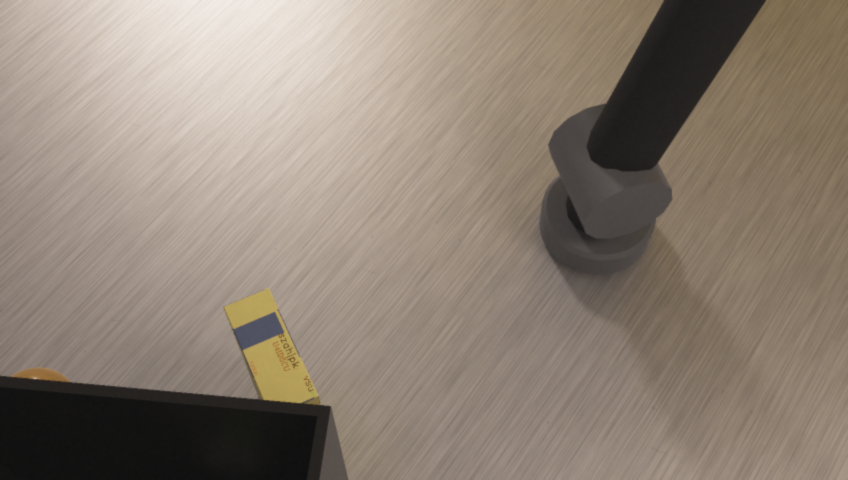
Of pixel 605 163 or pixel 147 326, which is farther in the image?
pixel 147 326

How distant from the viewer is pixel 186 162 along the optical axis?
1039 millimetres

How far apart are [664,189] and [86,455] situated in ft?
1.738

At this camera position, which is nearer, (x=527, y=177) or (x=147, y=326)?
(x=147, y=326)

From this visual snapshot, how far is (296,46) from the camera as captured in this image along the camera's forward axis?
1120mm

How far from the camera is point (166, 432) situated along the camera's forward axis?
0.719 meters

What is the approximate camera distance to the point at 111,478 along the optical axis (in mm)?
834

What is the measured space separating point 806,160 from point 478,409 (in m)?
0.442

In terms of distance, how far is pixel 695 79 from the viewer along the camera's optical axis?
768 millimetres

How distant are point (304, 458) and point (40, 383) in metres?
0.194

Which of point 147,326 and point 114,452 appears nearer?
point 114,452

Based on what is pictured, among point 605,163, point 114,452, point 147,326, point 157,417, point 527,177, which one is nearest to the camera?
point 157,417

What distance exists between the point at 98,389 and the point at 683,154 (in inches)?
25.23

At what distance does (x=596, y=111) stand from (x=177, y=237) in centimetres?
42.7

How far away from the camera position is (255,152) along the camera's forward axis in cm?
104.4

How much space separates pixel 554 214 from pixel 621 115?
16.2 cm

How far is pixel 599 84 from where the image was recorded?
3.569 ft

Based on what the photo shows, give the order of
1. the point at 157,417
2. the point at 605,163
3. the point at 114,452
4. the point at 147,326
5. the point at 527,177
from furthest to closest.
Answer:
the point at 527,177 → the point at 147,326 → the point at 605,163 → the point at 114,452 → the point at 157,417

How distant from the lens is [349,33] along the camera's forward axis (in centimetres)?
113.0

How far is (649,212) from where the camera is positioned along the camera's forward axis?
2.951ft

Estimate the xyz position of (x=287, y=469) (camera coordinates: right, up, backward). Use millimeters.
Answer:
(-105, -176, -765)

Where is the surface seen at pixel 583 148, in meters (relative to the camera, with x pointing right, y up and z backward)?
(0.141, 0.081, -0.882)

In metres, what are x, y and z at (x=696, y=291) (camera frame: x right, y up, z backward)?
(0.261, -0.049, -0.954)
